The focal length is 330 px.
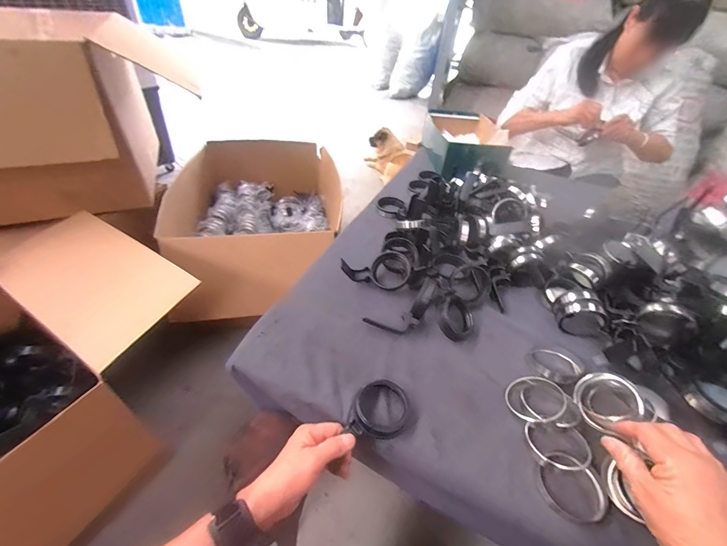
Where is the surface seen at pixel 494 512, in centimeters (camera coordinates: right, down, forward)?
(14.9, 27.3, 37.2)

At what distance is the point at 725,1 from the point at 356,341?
273.1 centimetres

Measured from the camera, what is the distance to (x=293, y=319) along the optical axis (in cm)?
52.9

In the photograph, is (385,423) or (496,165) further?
(496,165)

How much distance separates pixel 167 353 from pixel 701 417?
1.05 meters

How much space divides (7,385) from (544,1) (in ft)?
9.79

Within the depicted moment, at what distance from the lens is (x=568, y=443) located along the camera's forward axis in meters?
0.40

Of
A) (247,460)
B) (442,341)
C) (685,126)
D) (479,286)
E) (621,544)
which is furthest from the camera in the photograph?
(685,126)

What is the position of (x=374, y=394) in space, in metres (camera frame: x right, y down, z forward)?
(0.015, 0.164, 0.439)

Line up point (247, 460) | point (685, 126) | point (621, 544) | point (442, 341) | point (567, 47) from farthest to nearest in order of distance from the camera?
point (685, 126) > point (567, 47) > point (442, 341) > point (247, 460) > point (621, 544)

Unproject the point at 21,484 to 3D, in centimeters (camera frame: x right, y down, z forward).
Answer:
(-48.9, 30.1, 46.6)

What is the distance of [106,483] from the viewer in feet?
1.83

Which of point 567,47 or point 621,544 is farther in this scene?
point 567,47

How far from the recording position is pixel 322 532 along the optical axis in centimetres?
72.1

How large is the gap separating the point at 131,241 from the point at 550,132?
147.1 centimetres

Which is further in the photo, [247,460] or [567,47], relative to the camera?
[567,47]

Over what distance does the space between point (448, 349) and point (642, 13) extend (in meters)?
1.16

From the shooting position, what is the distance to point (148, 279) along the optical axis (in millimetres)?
948

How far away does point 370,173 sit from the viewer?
6.804ft

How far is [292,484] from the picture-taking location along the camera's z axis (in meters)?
0.34

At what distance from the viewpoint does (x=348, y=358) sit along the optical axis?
47.7 centimetres

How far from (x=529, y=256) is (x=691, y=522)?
413mm

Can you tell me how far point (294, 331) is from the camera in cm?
51.1
